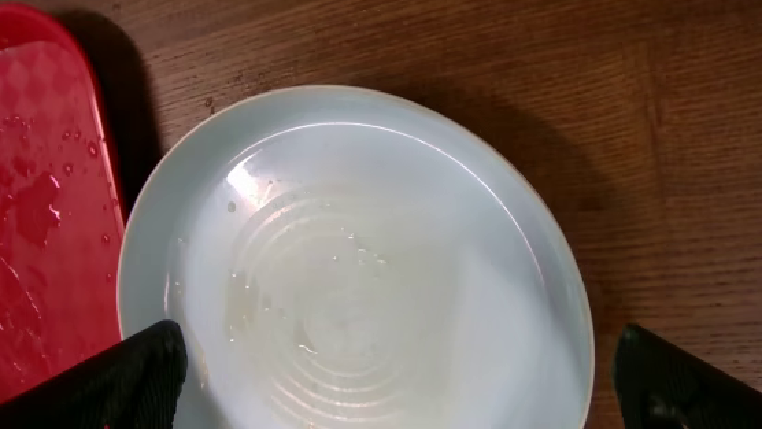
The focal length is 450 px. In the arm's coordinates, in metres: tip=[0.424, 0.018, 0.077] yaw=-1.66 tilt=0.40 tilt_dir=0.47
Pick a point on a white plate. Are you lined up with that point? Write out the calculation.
White plate: at (346, 250)
Going straight down, the gripper lands at: (443, 253)
Error right in the image ~ -0.039 m
Error up in the image ~ -0.001 m
Image right, in the arm's axes = (cos(yaw), sin(yaw)) = (cos(-1.66), sin(-1.66)) = (-0.089, -0.996)
Image up, in the arm's axes = (-sin(yaw), cos(yaw)) = (0.996, -0.089)
Move = error right * image right + error up * image up = -0.039 * (-0.089, -0.996) + (-0.001) * (0.996, -0.089) = (0.002, 0.039) m
Goal = tip + move = (0.424, 0.018) + (0.002, 0.039) = (0.426, 0.057) m
Distance to move = sqrt(0.002**2 + 0.039**2) = 0.039 m
Lined up (within 0.02 m)? 0.039 >= 0.02, so no
